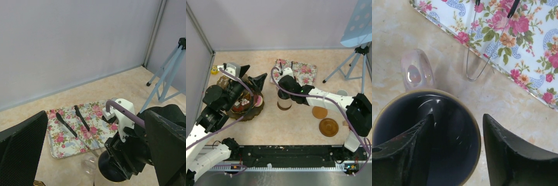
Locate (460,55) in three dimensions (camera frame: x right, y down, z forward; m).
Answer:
(-0.006, -0.057, 0.256)

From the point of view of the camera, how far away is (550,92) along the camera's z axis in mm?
265

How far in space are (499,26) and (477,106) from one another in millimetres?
127

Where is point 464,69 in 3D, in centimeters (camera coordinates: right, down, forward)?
(-0.1, -3.6, 25.6)

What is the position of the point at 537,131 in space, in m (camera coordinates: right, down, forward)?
(0.114, 0.060, 0.265)

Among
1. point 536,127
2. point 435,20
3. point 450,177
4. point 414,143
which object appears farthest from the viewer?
point 536,127

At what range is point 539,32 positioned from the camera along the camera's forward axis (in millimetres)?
264

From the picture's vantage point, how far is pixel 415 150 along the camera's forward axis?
0.085 meters

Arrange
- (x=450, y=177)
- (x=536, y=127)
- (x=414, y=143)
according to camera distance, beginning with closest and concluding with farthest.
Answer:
(x=414, y=143), (x=450, y=177), (x=536, y=127)

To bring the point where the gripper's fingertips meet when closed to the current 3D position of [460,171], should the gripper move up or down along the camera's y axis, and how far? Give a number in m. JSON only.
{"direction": "down", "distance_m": 0.043}

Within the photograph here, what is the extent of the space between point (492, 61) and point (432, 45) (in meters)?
0.094

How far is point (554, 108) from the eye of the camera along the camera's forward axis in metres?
0.252

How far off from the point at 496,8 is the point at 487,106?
15.2 cm

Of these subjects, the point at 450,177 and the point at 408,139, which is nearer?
the point at 408,139

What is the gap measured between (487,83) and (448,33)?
0.094 meters

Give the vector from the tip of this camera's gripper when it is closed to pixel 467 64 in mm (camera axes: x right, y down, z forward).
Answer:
(9, -65, 108)

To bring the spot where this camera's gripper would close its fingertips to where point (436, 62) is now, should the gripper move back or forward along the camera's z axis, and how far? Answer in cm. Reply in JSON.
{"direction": "forward", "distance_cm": 10.4}

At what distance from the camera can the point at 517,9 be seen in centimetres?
26.1

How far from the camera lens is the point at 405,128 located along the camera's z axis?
0.156m

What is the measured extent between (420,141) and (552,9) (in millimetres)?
287

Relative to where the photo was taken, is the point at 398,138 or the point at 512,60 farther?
the point at 512,60

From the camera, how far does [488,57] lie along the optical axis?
0.841ft

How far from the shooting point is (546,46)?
0.868ft

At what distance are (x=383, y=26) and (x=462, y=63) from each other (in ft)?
0.425

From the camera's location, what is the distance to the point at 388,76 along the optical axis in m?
0.246

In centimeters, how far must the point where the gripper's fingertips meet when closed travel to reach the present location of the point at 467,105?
10.8
